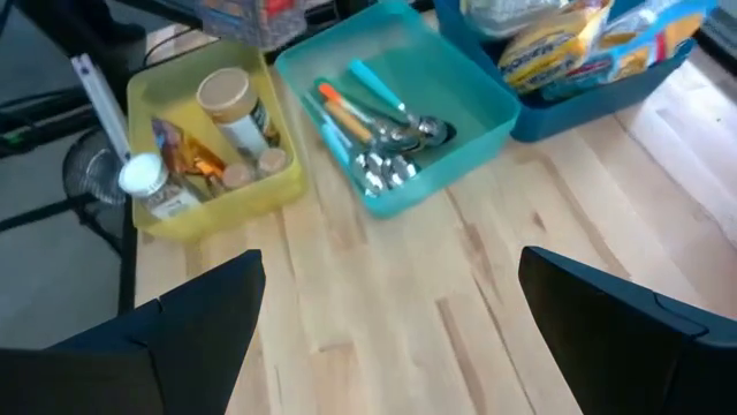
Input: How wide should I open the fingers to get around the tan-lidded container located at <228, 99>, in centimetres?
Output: about 5.3 centimetres
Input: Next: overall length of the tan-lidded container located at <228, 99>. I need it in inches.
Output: about 3.7 inches
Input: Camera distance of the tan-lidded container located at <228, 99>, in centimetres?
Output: about 38.5 centimetres
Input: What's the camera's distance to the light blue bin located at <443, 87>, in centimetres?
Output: about 48.2 centimetres
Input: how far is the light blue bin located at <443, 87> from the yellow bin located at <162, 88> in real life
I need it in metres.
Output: about 0.392 metres
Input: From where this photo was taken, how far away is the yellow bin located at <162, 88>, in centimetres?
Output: about 53.1 centimetres
